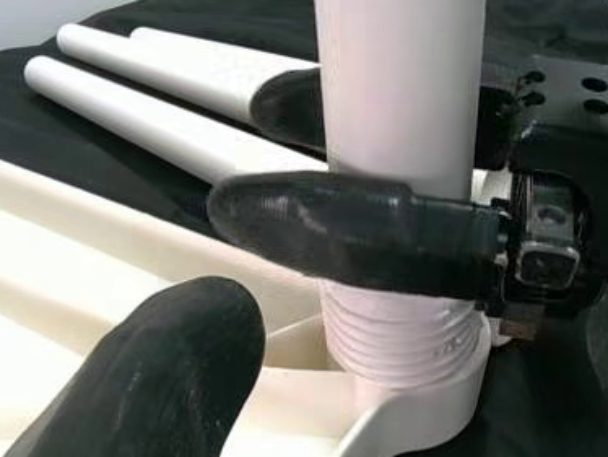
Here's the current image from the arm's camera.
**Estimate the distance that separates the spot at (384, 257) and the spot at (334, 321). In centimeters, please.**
4.0 centimeters.

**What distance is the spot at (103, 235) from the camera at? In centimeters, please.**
23.0 centimeters.

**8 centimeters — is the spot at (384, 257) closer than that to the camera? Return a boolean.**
False

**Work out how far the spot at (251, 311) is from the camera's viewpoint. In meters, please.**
0.095 meters.

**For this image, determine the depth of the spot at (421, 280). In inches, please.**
5.2 inches.

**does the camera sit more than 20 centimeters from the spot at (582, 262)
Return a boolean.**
False

